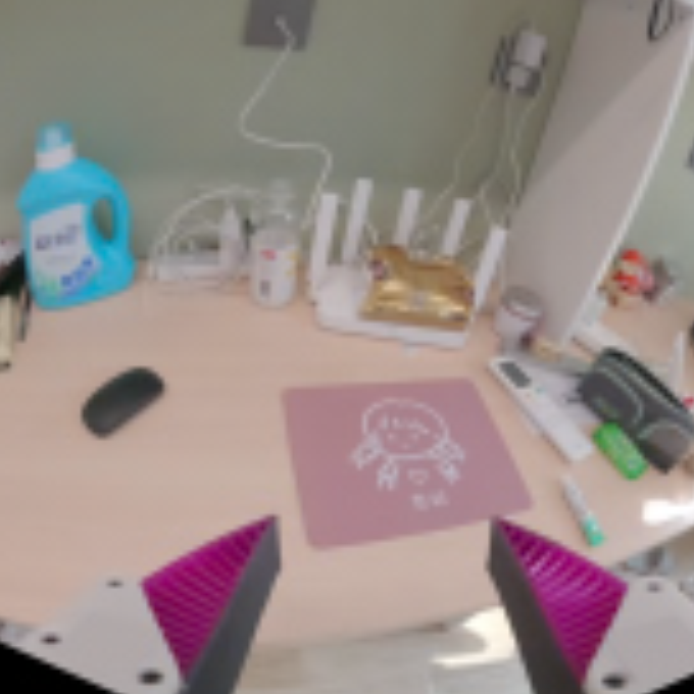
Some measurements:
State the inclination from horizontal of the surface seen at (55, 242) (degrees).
86
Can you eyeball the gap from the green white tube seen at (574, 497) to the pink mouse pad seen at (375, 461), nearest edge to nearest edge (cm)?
5
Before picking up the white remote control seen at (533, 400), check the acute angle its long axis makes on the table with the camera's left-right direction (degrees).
60
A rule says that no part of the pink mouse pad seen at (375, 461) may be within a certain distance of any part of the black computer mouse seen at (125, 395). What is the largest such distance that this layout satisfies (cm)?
15
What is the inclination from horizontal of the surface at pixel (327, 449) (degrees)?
2
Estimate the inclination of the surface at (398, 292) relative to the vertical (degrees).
43
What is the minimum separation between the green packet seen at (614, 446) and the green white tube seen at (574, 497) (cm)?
9
